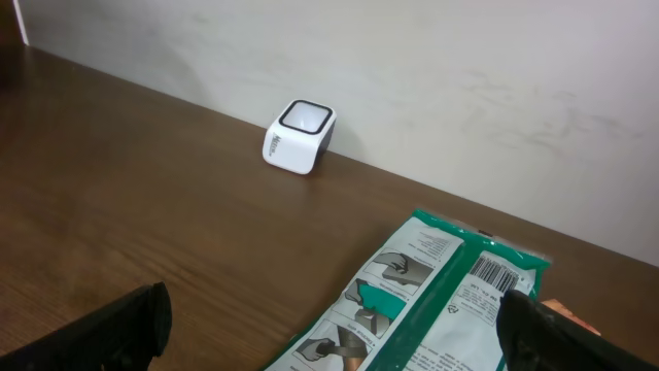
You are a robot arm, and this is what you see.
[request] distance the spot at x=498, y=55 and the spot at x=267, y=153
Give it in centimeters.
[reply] 39.3
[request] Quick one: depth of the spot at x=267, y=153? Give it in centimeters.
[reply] 55.3
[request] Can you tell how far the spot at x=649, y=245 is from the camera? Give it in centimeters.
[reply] 52.9
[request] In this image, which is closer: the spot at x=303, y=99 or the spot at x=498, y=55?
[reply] spot at x=498, y=55
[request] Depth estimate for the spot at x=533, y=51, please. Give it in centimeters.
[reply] 49.0
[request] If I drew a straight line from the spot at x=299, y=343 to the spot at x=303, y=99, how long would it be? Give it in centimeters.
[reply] 48.9
